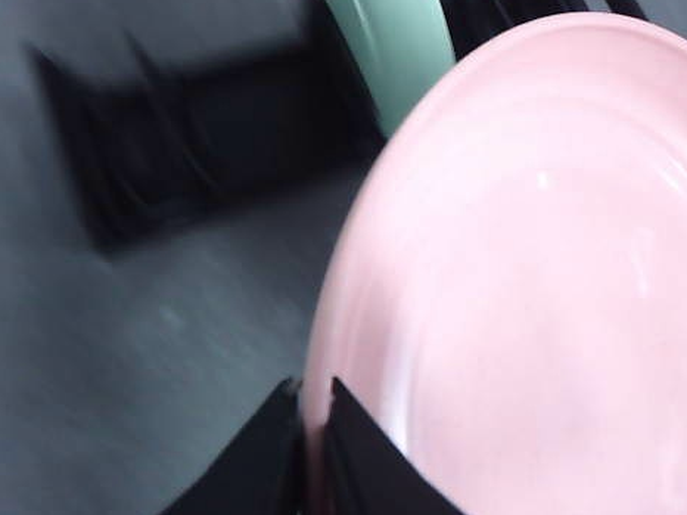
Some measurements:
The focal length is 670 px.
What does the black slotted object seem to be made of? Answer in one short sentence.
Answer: It seems to be made of black plastic or coated metal.
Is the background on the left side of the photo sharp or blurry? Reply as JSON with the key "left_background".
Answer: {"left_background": "blurry"}
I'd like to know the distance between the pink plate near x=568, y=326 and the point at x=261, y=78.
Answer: 350 millimetres
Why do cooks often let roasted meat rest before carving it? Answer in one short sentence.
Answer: Resting helps the meat keep more of its juices when it is cut.
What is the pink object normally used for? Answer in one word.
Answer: Eating
